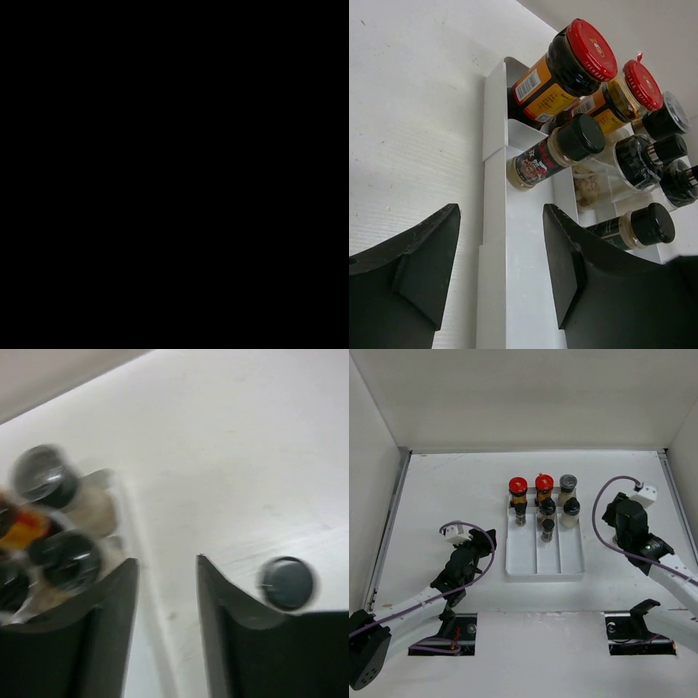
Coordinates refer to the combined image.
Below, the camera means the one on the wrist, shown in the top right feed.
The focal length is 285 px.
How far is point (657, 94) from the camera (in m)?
0.33
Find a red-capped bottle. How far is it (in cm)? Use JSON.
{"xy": [573, 62], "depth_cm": 25.5}
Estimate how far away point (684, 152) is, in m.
0.28
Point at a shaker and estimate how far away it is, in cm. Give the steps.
Pixel: (555, 152)
Edge pixels: (546, 138), (562, 170)
Apparent size = √((562 − 546)² + (170 − 138)²) = 36 px
Physical size ≈ 3.4 cm
Distance = focal length × physical size / apparent size = 285 × 3.4 / 36 = 26.9 cm
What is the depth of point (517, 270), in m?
0.28
